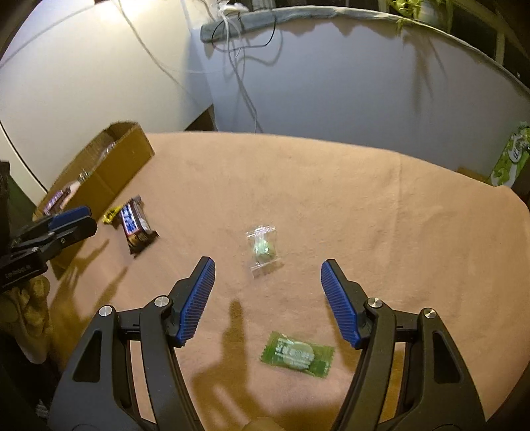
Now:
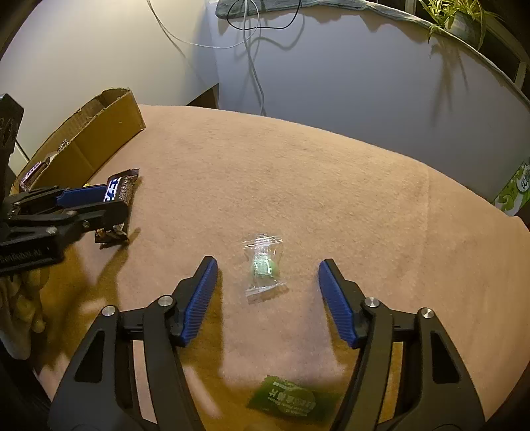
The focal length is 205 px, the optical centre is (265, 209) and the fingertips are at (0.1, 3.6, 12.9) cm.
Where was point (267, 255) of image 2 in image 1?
[264, 239]
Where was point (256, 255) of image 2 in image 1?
[256, 240]
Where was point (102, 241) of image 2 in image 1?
[135, 248]
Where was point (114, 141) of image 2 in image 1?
[129, 168]
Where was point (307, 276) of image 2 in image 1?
[297, 252]
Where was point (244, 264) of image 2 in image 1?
[248, 250]
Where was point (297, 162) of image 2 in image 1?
[284, 169]
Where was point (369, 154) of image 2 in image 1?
[344, 153]
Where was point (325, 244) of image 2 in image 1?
[309, 228]
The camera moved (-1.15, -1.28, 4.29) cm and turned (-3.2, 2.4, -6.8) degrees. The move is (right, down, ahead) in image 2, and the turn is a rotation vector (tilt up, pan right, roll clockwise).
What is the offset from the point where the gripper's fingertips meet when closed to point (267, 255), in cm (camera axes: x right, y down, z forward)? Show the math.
In image 1: (264, 239)
Lens distortion: small
Corrected for the turn = (264, 239) rotated by (3.2, -2.4, 6.8) degrees = (253, 227)
Disparity in y = 227 - 255 = -28 px
Pixels from centre = 227 - 209 = 18 px
Depth = (focal length · move down - pixels from centre · move ahead) / disparity = (205 · (-1.28) - 18 · 4.29) / (-28) = (-262.4 - 77.22) / (-28) = -339.62 / (-28) = 12.1 cm
Right of the camera = (x - centre x) · depth / focal length = (267 - 265) · 12.1 / 205 = 0.1 cm
Down from the camera = (y - centre y) · depth / focal length = (255 - 209) · 12.1 / 205 = 2.7 cm
Offset = (right, down, depth) - fingertips = (0.1, 2.7, 12.1) - (0.1, 3.6, 12.9) = (0.0, -0.9, -0.8) cm
Would closing now pinch that exact spot? maybe
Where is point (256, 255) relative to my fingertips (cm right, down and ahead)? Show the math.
In image 1: (256, 240)
Lens distortion: small
Corrected for the turn = (256, 240) rotated by (3.2, -2.4, 6.8) degrees = (245, 227)
Disparity in y = 227 - 255 = -28 px
Pixels from centre = 227 - 209 = 18 px
Depth = (focal length · move down - pixels from centre · move ahead) / disparity = (205 · (-1.28) - 18 · 4.29) / (-28) = (-262.4 - 77.22) / (-28) = -339.62 / (-28) = 12.1 cm
Right of the camera = (x - centre x) · depth / focal length = (256 - 265) · 12.1 / 205 = -0.5 cm
Down from the camera = (y - centre y) · depth / focal length = (255 - 209) · 12.1 / 205 = 2.7 cm
Offset = (right, down, depth) - fingertips = (-0.5, 2.7, 12.1) - (0.1, 3.6, 12.9) = (-0.6, -0.9, -0.8) cm
Would closing now pinch that exact spot? maybe
